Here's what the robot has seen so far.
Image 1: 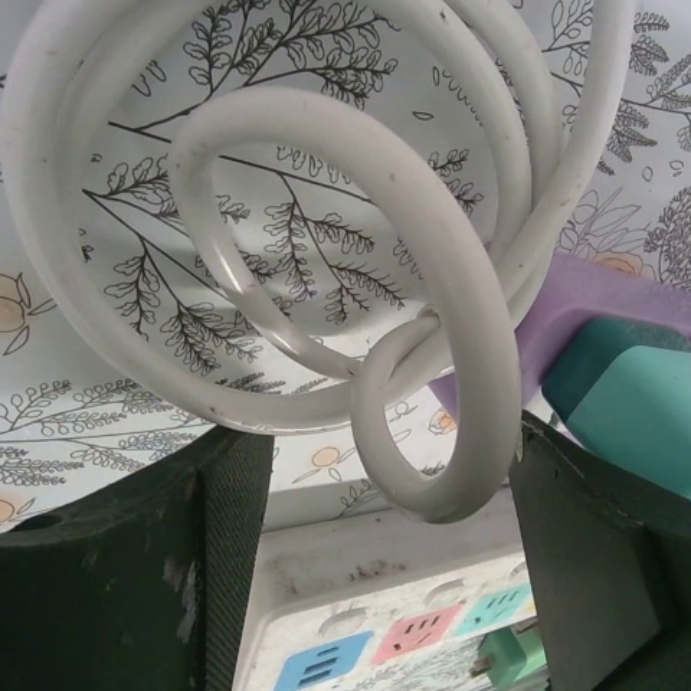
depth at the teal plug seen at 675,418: 11 cm
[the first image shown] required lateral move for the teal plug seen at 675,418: right
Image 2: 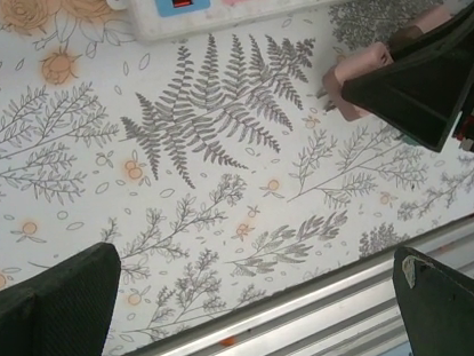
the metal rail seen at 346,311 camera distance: 40 cm
